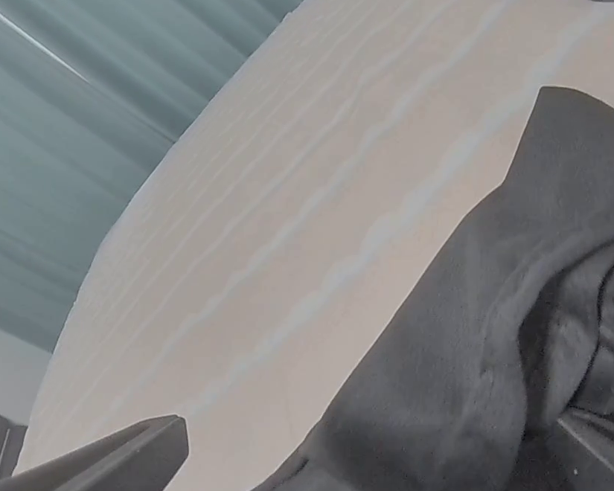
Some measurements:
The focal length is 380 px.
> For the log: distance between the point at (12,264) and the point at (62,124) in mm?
Roughly 832 millimeters in a straight line.
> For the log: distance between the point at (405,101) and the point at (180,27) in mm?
Roughly 1212 millimeters in a straight line.
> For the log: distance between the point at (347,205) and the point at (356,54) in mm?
Roughly 209 millimeters in a straight line.
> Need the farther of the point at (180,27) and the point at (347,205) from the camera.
The point at (180,27) is further.
